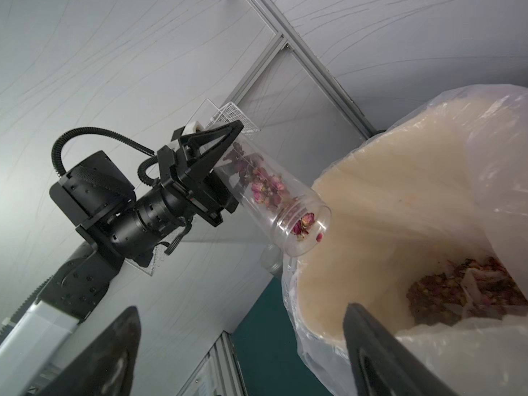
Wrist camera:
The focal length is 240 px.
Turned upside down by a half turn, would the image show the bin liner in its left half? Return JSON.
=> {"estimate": "yes"}
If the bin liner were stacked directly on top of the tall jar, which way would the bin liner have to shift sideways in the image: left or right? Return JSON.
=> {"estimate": "left"}
